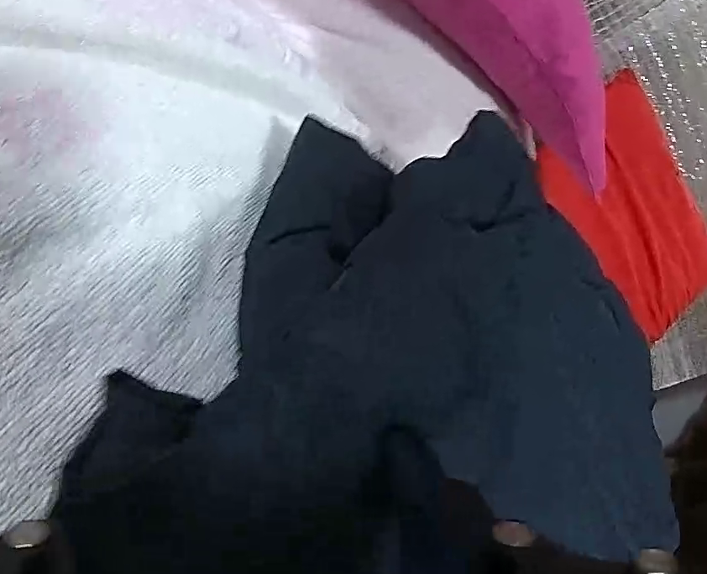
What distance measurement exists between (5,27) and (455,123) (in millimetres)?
337

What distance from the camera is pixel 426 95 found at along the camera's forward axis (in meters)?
0.385

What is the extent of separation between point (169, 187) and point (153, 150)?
15 mm

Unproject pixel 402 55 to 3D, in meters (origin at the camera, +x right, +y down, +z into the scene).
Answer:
(0.044, -0.179, 0.374)

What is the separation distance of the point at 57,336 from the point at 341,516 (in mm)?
83

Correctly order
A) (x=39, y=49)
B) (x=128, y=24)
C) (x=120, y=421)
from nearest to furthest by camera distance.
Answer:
(x=120, y=421), (x=39, y=49), (x=128, y=24)

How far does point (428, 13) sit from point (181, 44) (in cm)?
21.7

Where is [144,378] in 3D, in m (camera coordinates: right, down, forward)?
(-0.055, 0.025, 0.128)

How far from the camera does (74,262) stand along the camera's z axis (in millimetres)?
122

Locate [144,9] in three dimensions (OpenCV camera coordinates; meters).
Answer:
(-0.087, -0.126, 0.192)

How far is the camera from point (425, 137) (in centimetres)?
39.1

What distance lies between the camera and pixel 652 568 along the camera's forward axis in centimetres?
7.1

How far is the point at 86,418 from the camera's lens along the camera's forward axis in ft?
0.361

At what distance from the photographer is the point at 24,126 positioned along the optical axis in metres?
0.123

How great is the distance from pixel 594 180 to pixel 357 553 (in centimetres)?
44.3

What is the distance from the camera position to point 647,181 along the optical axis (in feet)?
2.366

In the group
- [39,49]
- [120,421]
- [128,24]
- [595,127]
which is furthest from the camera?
[595,127]

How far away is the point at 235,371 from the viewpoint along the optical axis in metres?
0.156

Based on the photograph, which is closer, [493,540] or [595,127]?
[493,540]

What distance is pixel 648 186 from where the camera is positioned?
0.721m

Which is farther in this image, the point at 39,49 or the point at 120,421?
the point at 39,49

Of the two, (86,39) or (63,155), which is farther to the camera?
(86,39)

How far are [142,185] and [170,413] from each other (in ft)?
0.243
